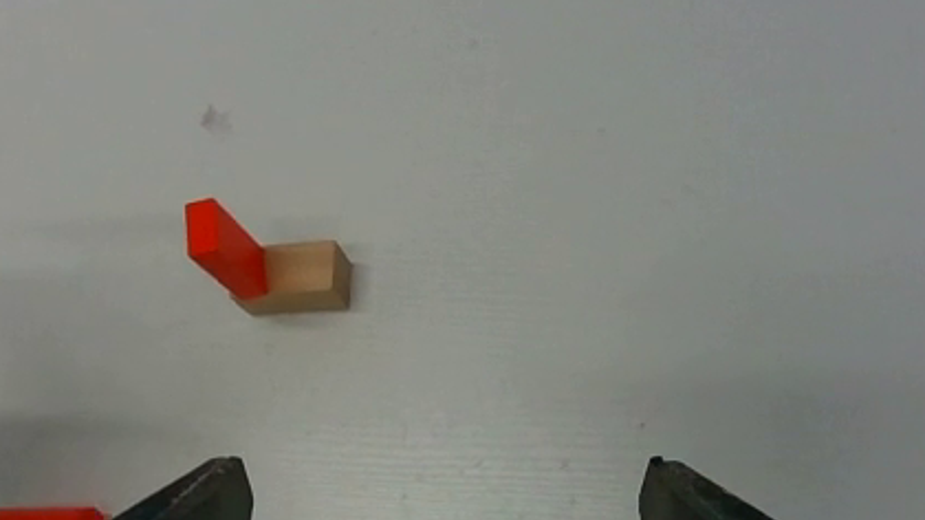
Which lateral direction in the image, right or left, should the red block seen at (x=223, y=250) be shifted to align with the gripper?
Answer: right
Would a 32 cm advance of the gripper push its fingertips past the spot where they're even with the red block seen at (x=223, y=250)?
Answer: Yes
